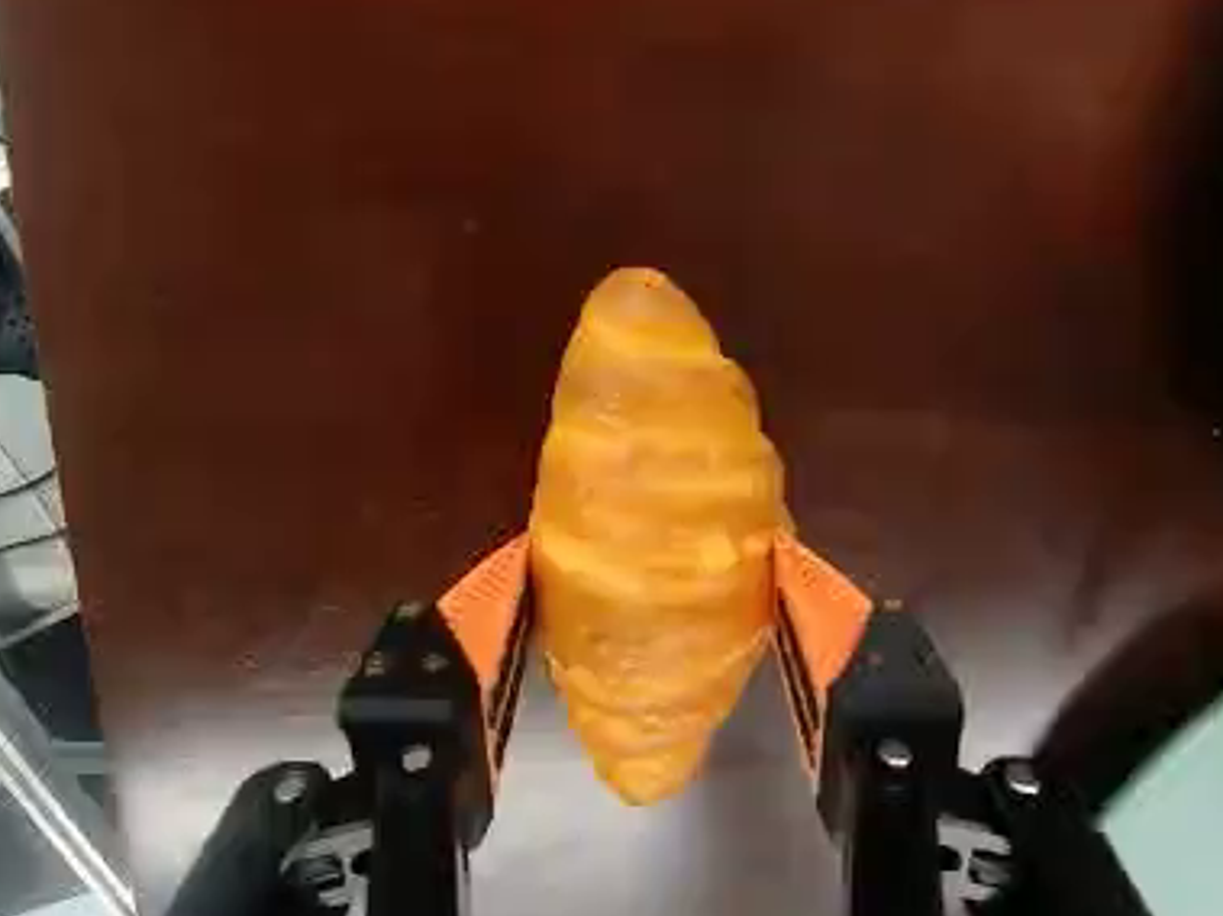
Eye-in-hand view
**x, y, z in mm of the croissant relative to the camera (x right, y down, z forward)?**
[2, 11, 172]

